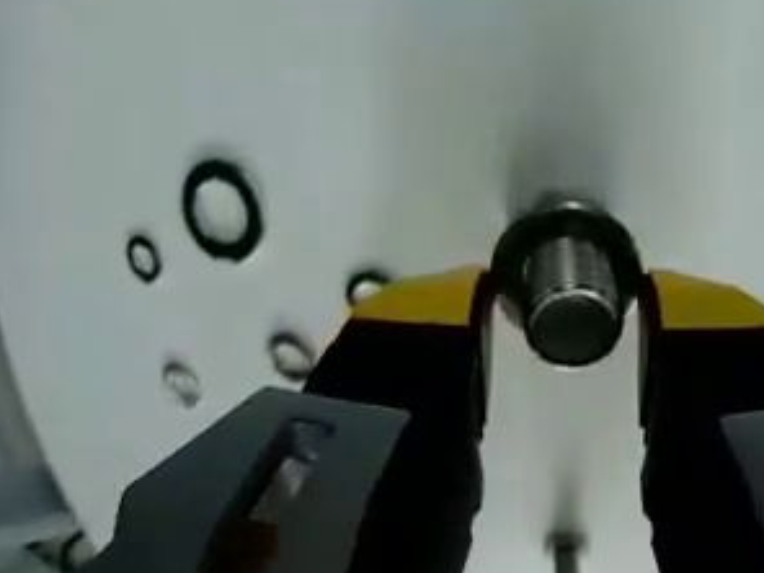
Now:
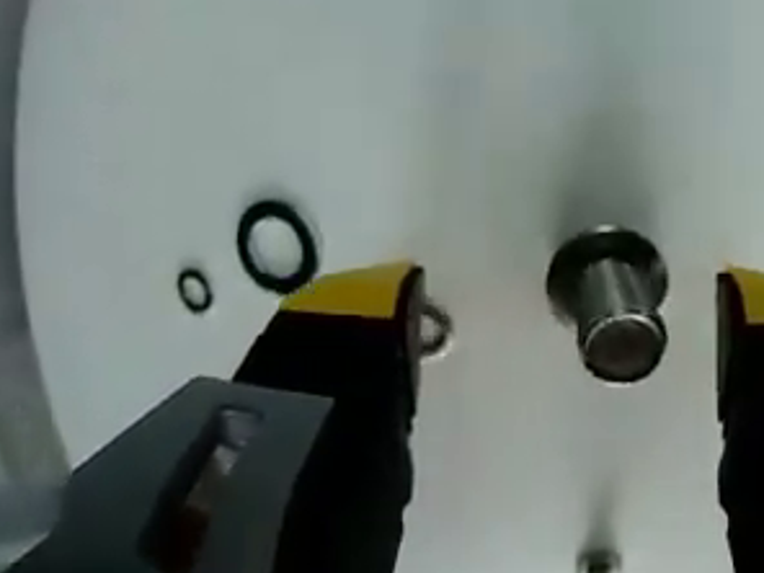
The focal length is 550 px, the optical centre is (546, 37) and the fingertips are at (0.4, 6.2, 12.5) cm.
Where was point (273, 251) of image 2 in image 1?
[218, 215]
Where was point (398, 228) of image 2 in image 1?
[347, 197]
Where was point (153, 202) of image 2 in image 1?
[102, 168]
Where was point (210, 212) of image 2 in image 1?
[156, 177]
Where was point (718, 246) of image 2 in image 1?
[674, 231]
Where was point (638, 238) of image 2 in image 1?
[596, 217]
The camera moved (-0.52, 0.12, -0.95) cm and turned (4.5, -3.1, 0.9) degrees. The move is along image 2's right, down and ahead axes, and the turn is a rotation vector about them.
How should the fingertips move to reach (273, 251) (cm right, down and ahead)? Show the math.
Match in image 1: (218, 215)
Lens distortion: too large to triangulate
Estimated depth ~ 16.5 cm
Right of the camera ~ -9.6 cm
Down from the camera ~ 7.5 cm
Offset = (right, down, depth) - fingertips = (-9.6, 7.5, 16.5) - (0.4, 6.2, 12.5) = (-10.0, 1.3, 4.0) cm
Between the fingers? no
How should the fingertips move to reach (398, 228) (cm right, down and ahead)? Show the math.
Match in image 1: (347, 197)
Lens distortion: too large to triangulate
Estimated depth ~ 16.6 cm
Right of the camera ~ -4.8 cm
Down from the camera ~ 6.2 cm
Offset = (right, down, depth) - fingertips = (-4.8, 6.2, 16.6) - (0.4, 6.2, 12.5) = (-5.2, 0.0, 4.1) cm
Between the fingers? no
